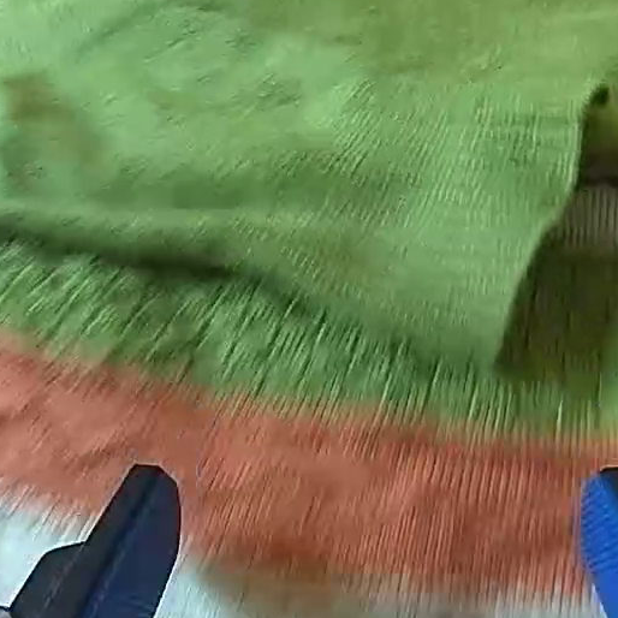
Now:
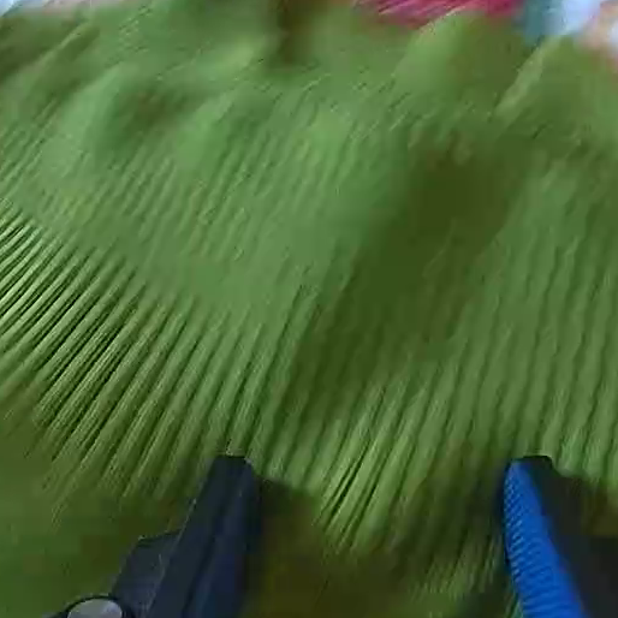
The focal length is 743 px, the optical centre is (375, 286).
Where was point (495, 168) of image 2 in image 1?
out of view
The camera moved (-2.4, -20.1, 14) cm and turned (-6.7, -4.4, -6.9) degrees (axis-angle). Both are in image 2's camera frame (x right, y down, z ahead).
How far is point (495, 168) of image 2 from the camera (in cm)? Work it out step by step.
In image 1: out of view, so can't triangulate
Estimated depth ~ 15.0 cm
